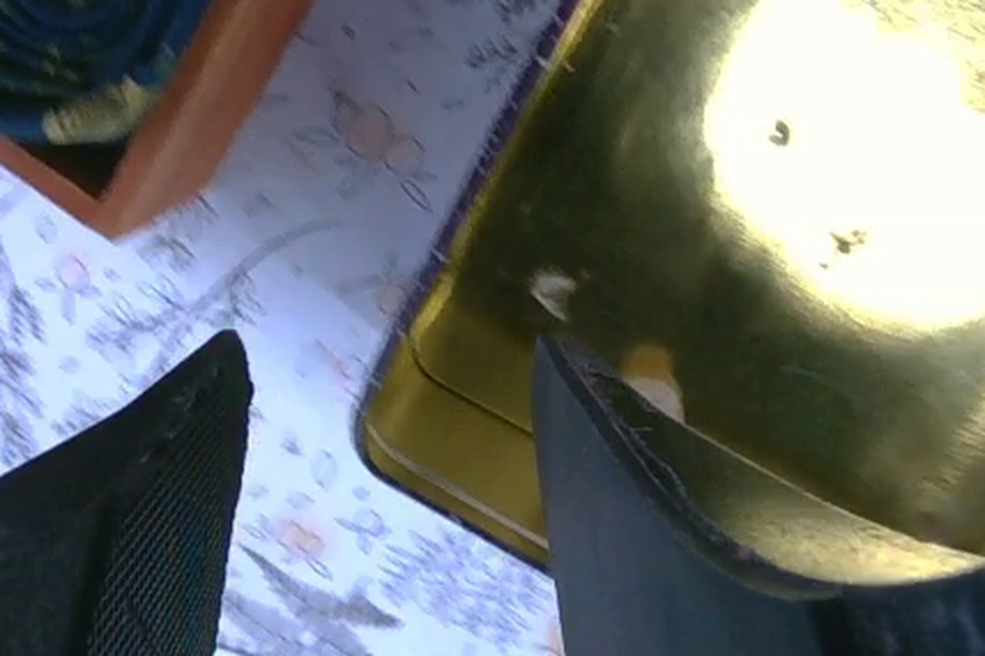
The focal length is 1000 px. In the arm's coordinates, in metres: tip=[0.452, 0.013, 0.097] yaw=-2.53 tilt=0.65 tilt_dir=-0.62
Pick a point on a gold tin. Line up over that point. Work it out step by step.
Gold tin: at (921, 189)
Going straight down, the gripper lands at: (489, 218)
Gap right in the image ≈ 0.092 m
Gap up in the image ≈ 0.011 m
Image right, in the arm's axes = (cos(yaw), sin(yaw)) = (cos(-2.53), sin(-2.53)) = (-0.819, -0.574)
Image up, in the arm's axes = (-sin(yaw), cos(yaw)) = (0.574, -0.819)
Move = gap right × image right + gap up × image up = 0.092 × (-0.819, -0.574) + 0.011 × (0.574, -0.819) = (-0.069, -0.062) m
Target = tip + move = (0.452, 0.013) + (-0.069, -0.062) = (0.383, -0.049) m
Length of the move = √((-0.069)² + (-0.062)²) = 0.093 m
Lined up to begin with (within 0.02 m)? 0.093 ≥ 0.02, so no
